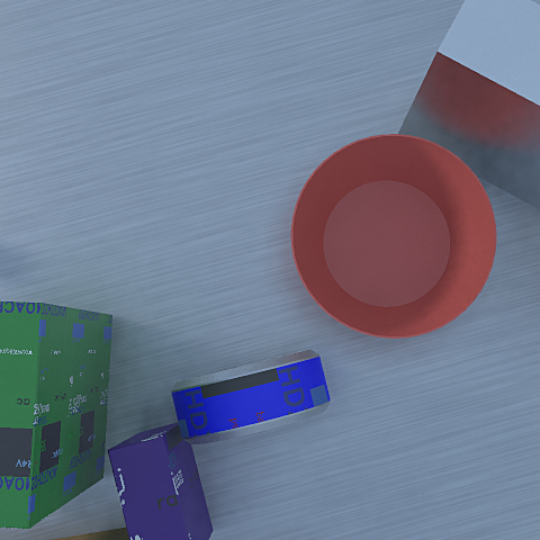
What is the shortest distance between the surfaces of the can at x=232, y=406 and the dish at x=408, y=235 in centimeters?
2.1
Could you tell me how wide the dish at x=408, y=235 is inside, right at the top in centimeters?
11.4
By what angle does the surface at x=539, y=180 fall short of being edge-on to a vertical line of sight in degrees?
0
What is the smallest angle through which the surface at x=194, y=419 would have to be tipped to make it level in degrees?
46
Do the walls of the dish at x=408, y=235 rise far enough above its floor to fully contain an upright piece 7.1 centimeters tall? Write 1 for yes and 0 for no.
0
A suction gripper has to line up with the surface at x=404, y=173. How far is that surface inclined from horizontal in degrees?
61
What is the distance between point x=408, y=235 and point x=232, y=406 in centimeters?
16.2
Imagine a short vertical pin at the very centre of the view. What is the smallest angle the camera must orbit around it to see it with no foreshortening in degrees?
85
